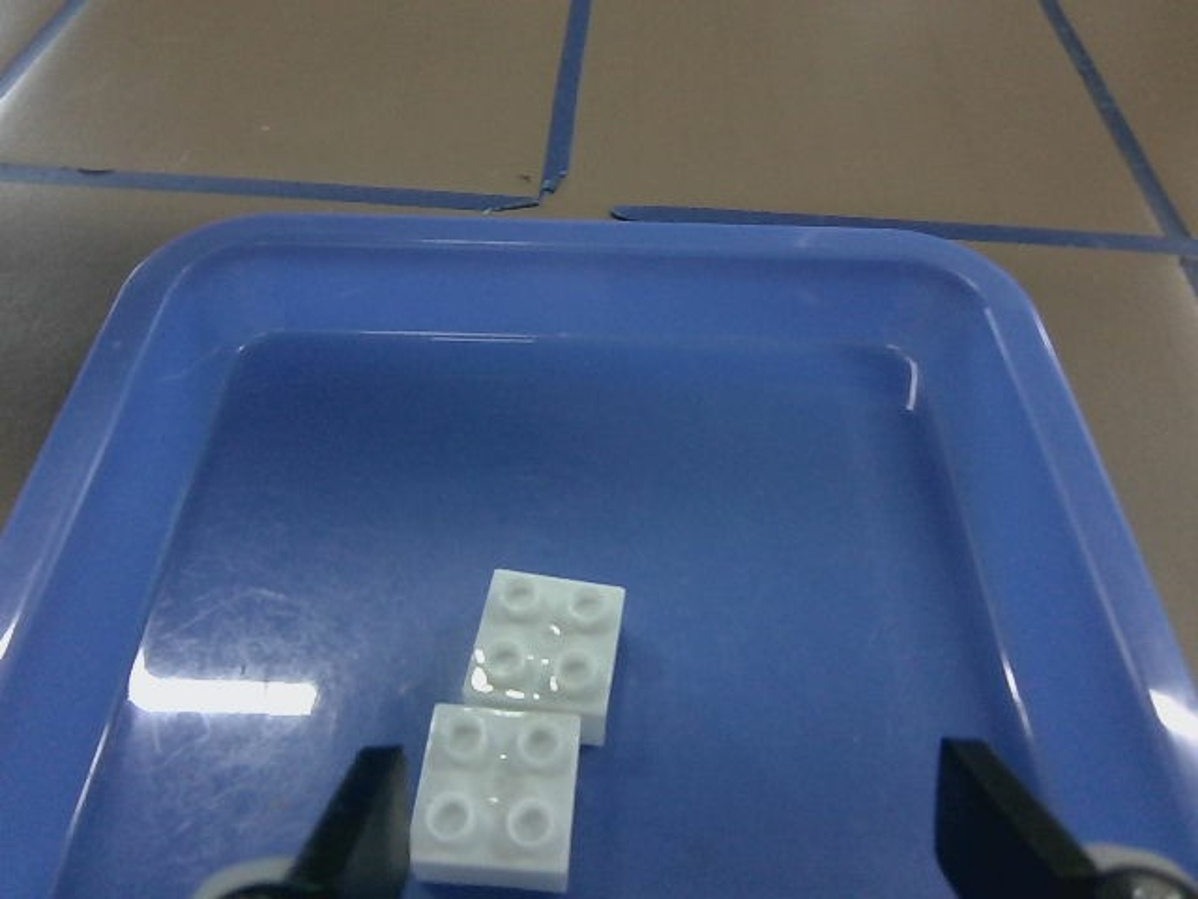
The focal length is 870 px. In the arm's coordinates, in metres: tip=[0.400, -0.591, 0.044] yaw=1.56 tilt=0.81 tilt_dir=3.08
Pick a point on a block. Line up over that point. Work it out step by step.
Block: pixel (493, 815)
Going straight down, the gripper lands at: (647, 835)
Error right in the image: about -0.033 m
Error up in the image: about -0.001 m
Image right, in the arm's axes = (cos(yaw), sin(yaw)) = (cos(1.56), sin(1.56)) = (0.011, 1.000)
Image up, in the arm's axes = (-sin(yaw), cos(yaw)) = (-1.000, 0.011)
Move = error right * image right + error up * image up = -0.033 * (0.011, 1.000) + (-0.001) * (-1.000, 0.011) = (0.001, -0.033) m
New position = tip + move = (0.400, -0.591) + (0.001, -0.033) = (0.401, -0.624) m
Distance to move = sqrt(0.001^2 + (-0.033)^2) = 0.033 m
Lined up before the move (within 0.02 m)? 0.033 >= 0.02, so no
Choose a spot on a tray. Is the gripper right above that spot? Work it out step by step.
Tray: pixel (800, 435)
Going straight down, the gripper lands at: (647, 835)
Error right in the image: about 0.051 m
Error up in the image: about 0.114 m
Image right, in the arm's axes = (cos(yaw), sin(yaw)) = (cos(1.56), sin(1.56)) = (0.011, 1.000)
Image up, in the arm's axes = (-sin(yaw), cos(yaw)) = (-1.000, 0.011)
Move = error right * image right + error up * image up = 0.051 * (0.011, 1.000) + 0.114 * (-1.000, 0.011) = (-0.113, 0.052) m
New position = tip + move = (0.400, -0.591) + (-0.113, 0.052) = (0.287, -0.539) m
Distance to move = sqrt((-0.113)^2 + 0.052^2) = 0.124 m
Lined up (within 0.02 m)? 0.124 >= 0.02, so no
